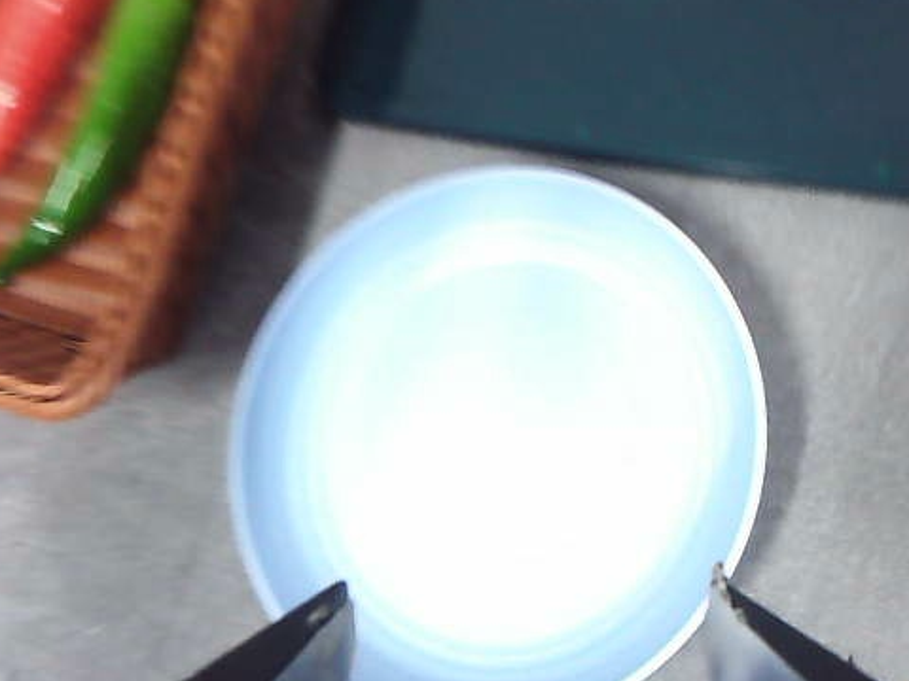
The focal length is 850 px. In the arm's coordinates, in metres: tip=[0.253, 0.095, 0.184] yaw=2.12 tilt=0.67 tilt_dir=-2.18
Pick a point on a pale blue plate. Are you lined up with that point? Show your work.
Pale blue plate: at (499, 439)
Spot straight below the gripper: (668, 627)
Error right in the image: about -0.063 m
Error up in the image: about 0.069 m
Image right, in the arm's axes = (cos(yaw), sin(yaw)) = (cos(2.12), sin(2.12)) = (-0.522, 0.853)
Image up, in the arm's axes = (-sin(yaw), cos(yaw)) = (-0.853, -0.522)
Move = error right * image right + error up * image up = -0.063 * (-0.522, 0.853) + 0.069 * (-0.853, -0.522) = (-0.026, -0.090) m
New position = tip + move = (0.253, 0.095) + (-0.026, -0.090) = (0.227, 0.005) m
Length of the move = sqrt((-0.026)^2 + (-0.090)^2) = 0.094 m
Lined up (within 0.02 m)? 0.094 >= 0.02, so no
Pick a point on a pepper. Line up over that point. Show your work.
Pepper: at (105, 127)
Spot straight below the gripper: (668, 627)
Error right in the image: about -0.219 m
Error up in the image: about 0.197 m
Image right, in the arm's axes = (cos(yaw), sin(yaw)) = (cos(2.12), sin(2.12)) = (-0.522, 0.853)
Image up, in the arm's axes = (-sin(yaw), cos(yaw)) = (-0.853, -0.522)
Move = error right * image right + error up * image up = -0.219 * (-0.522, 0.853) + 0.197 * (-0.853, -0.522) = (-0.054, -0.290) m
New position = tip + move = (0.253, 0.095) + (-0.054, -0.290) = (0.199, -0.195) m
Length of the move = sqrt((-0.054)^2 + (-0.290)^2) = 0.295 m
Lined up already (within 0.02 m)? 0.295 >= 0.02, so no
